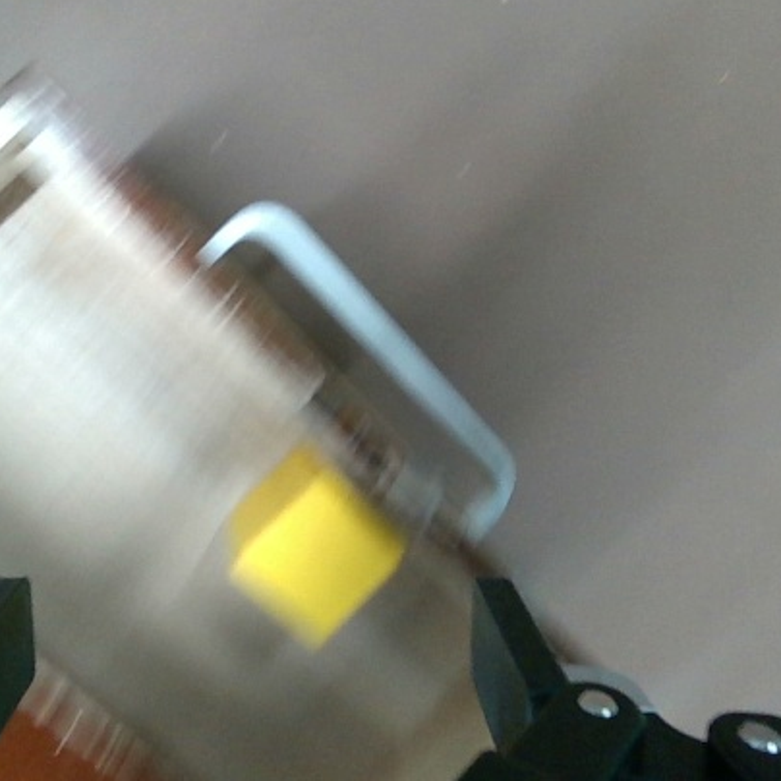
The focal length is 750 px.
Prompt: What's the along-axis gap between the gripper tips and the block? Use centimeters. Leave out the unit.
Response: 12.2

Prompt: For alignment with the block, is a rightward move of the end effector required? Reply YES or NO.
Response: YES.

